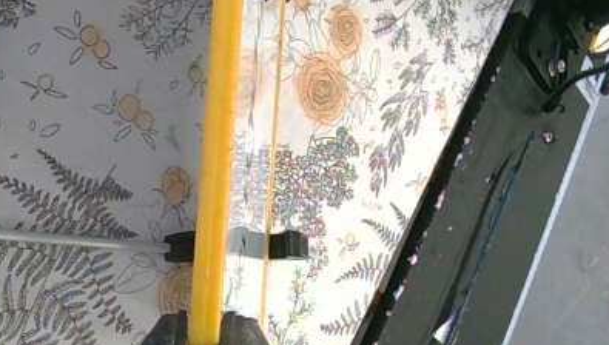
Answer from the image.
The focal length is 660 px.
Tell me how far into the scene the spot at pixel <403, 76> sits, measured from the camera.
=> Roughly 451 millimeters.
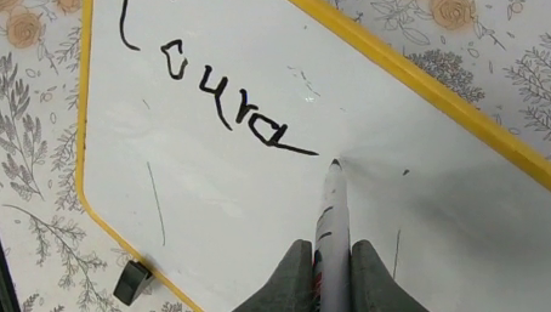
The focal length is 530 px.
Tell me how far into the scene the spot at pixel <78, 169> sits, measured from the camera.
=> Roughly 327 millimeters.
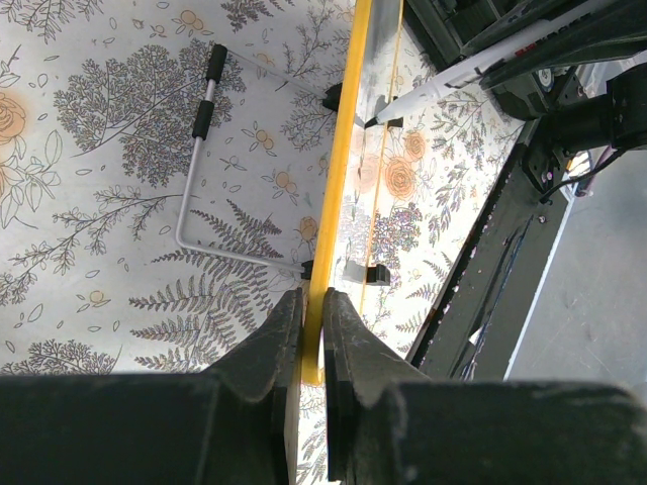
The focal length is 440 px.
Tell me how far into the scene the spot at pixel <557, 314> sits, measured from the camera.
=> Roughly 556 millimeters.
